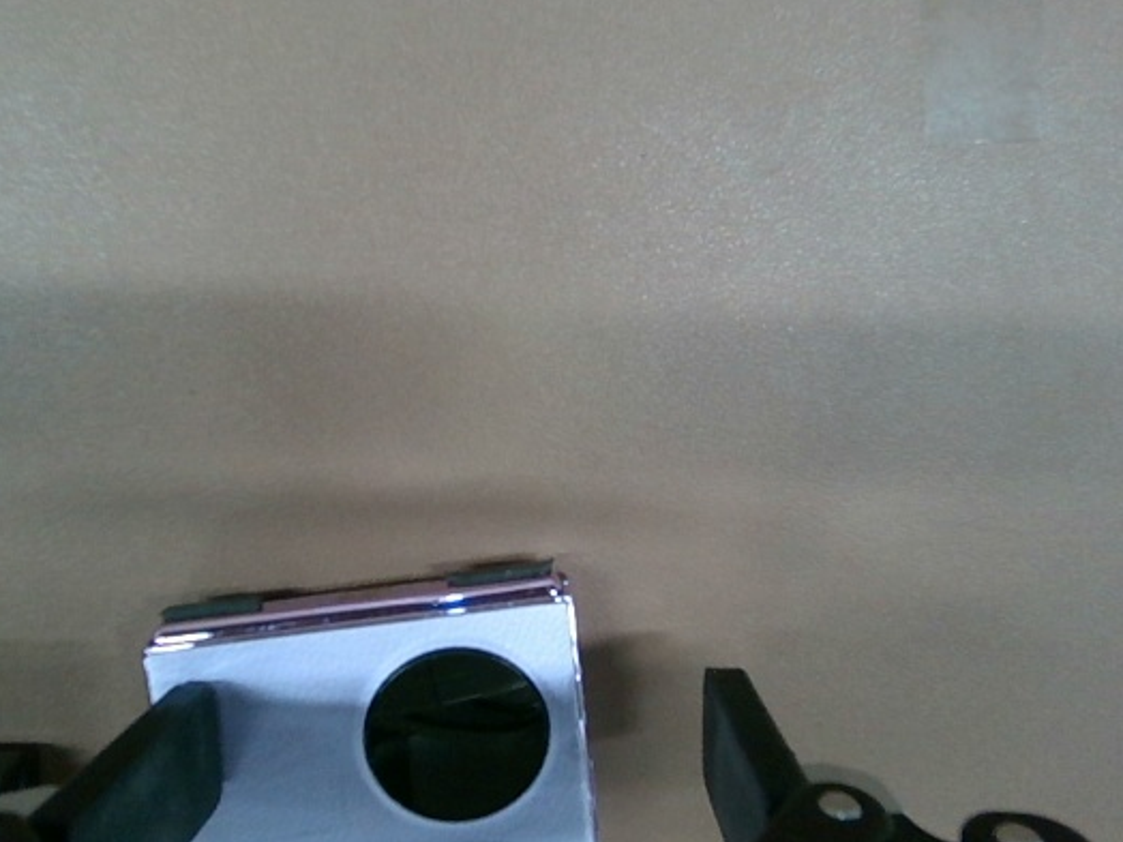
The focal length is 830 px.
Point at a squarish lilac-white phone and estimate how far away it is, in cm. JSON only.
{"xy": [391, 718], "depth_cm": 14.3}
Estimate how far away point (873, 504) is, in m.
0.163
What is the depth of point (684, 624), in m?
0.162
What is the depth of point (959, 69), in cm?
15.6
